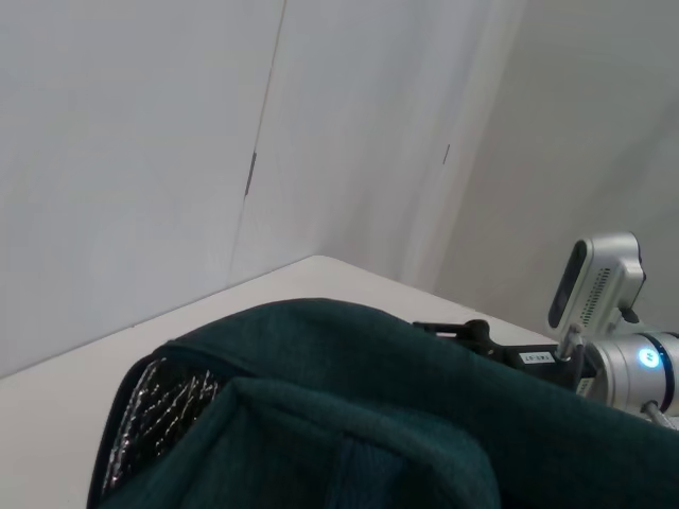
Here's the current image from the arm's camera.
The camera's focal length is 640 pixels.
For this image, determine the depth of the spot at (458, 243). Answer in centimeters. Leave out the unit.

148

If I'm looking through this camera, how far away is the spot at (114, 304) (centimeters)? Leave out the unit.

48

What's the camera's distance to the spot at (344, 214) (centimeters)? Leave out the unit.

82

So which is further, the spot at (661, 34) or the spot at (45, 238)?

spot at (661, 34)

Please tell me the depth of the spot at (249, 295) as seen from the camera. Answer in centimeters. Leave out the unit.

63

